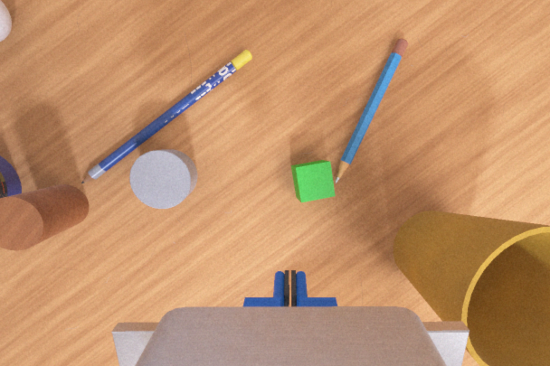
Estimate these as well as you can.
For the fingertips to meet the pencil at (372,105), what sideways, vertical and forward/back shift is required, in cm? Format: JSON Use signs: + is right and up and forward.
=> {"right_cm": 6.0, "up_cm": 8.0, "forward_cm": 11.1}
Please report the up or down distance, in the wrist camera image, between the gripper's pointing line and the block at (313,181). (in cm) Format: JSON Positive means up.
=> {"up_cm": 3.0}
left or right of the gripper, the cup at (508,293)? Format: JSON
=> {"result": "right"}
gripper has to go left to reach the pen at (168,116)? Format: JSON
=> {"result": true}
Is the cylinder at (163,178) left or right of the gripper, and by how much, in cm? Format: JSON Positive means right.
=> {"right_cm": -8.0}
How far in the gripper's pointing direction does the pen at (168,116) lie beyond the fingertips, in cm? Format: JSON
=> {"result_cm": 9.0}
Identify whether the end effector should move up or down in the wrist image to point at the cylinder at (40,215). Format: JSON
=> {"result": "up"}
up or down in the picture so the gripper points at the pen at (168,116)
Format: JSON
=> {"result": "up"}
